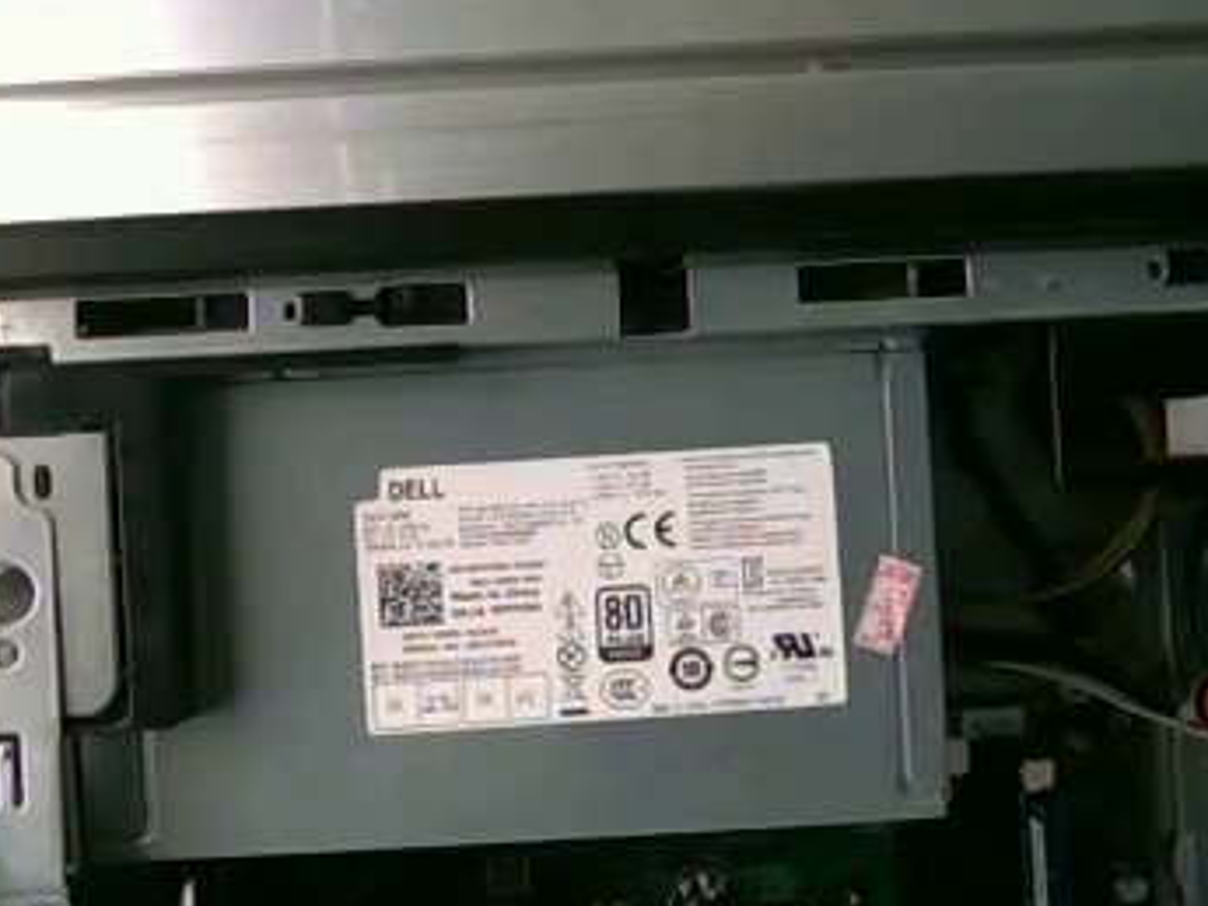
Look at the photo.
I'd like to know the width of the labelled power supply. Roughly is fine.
Maybe 8 cm.
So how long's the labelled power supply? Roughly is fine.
around 11 cm
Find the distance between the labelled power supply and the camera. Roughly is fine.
It's about 22 cm away.
